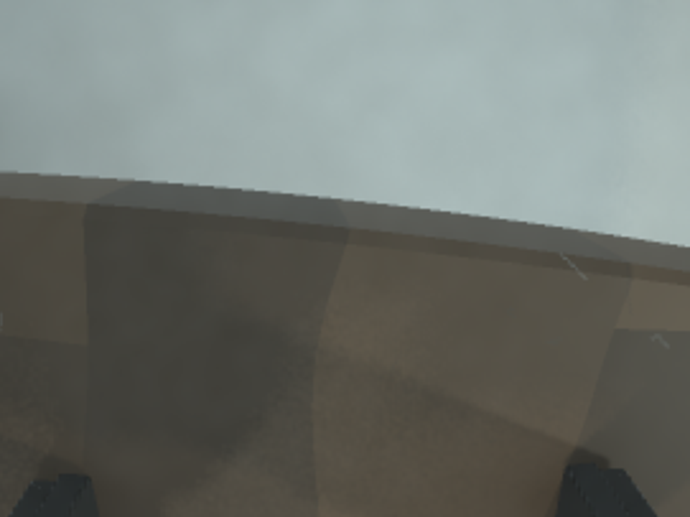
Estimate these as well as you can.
Measured from the camera, the spot at pixel [319, 85] is 91.2 cm away.
The depth of the spot at pixel [80, 128] is 90.9 cm.
The spot at pixel [159, 57] appears at a camera distance of 89.1 cm.
The spot at pixel [474, 182] sits 95.5 cm from the camera.
As far as I can tell, the spot at pixel [176, 171] is 93.3 cm from the camera.
